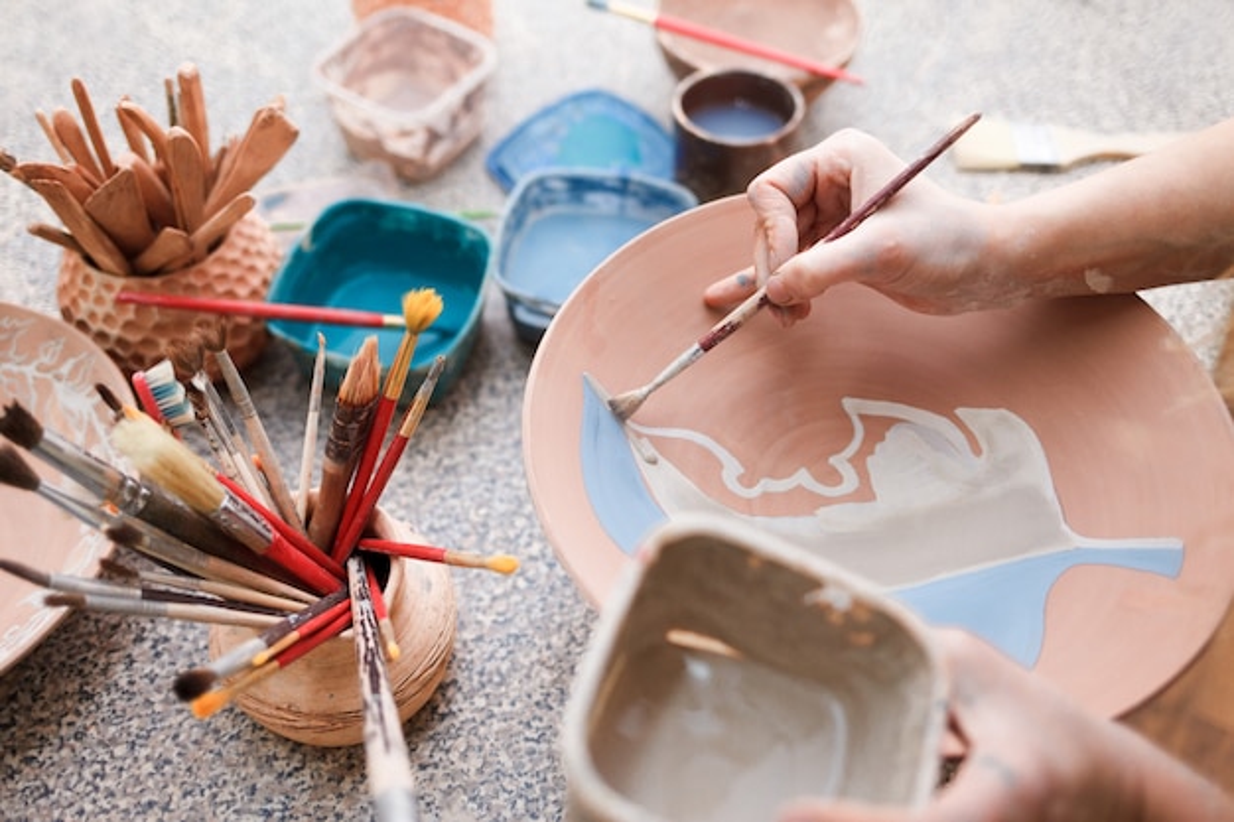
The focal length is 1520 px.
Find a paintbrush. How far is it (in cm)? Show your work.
Position in the image: (759, 292)
Endpoints: (617, 414), (976, 115)
Size in pixels = √((976 - 617)² + (414 - 115)²) = 467 px
Physical size ≈ 18.2 cm
Depth = focal length · physical size / size in pixels = 1520 · 18.2 / 467 = 59.2 cm
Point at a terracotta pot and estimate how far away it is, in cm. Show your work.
Position in the image: (334, 663)
Endpoints: (263, 726), (452, 590)
Size in pixels = √((452 - 263)² + (726 - 590)²) = 233 px
Physical size ≈ 9.1 cm
Depth = focal length · physical size / size in pixels = 1520 · 9.1 / 233 = 59.4 cm
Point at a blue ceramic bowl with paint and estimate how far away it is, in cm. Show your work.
Position in the image: (381, 280)
Endpoints: (271, 290), (487, 276)
Size in pixels = √((487 - 271)² + (290 - 276)²) = 216 px
Physical size ≈ 11.1 cm
Depth = focal length · physical size / size in pixels = 1520 · 11.1 / 216 = 78.1 cm
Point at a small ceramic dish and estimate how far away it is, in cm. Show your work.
Position in the image: (748, 685)
Endpoints: (574, 688), (945, 685)
Size in pixels = √((945 - 574)² + (688 - 685)²) = 371 px
Physical size ≈ 11.6 cm
Depth = focal length · physical size / size in pixels = 1520 · 11.6 / 371 = 47.5 cm
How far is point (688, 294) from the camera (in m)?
0.624
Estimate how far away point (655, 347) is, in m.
0.613
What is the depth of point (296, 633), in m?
0.524
